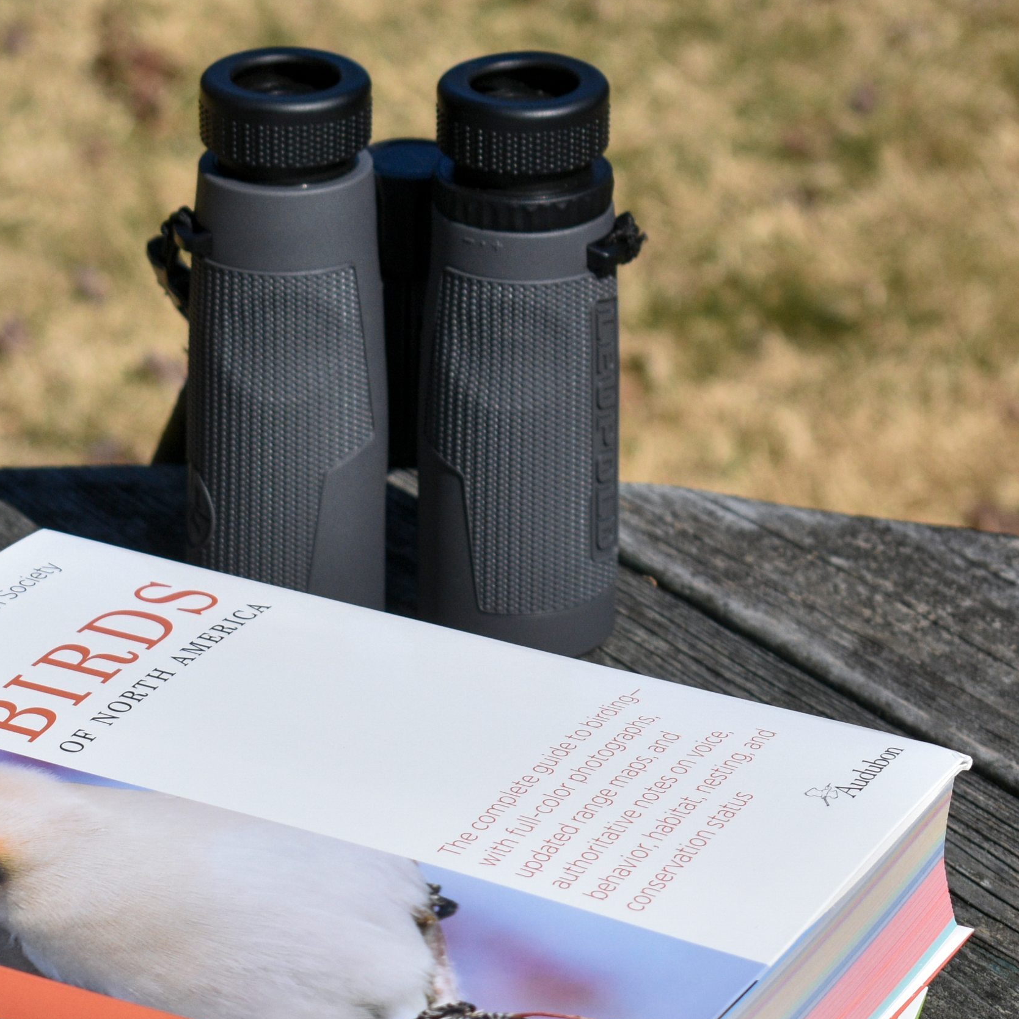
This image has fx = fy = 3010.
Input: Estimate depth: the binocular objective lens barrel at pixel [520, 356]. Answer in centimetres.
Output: 75.5 centimetres
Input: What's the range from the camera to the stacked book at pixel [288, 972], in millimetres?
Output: 599 millimetres
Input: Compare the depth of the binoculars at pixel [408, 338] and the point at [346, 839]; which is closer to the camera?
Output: the point at [346, 839]
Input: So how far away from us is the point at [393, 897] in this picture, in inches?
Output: 24.1 inches
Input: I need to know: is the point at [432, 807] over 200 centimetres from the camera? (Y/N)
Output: N
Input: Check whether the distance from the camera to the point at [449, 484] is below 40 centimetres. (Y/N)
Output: N
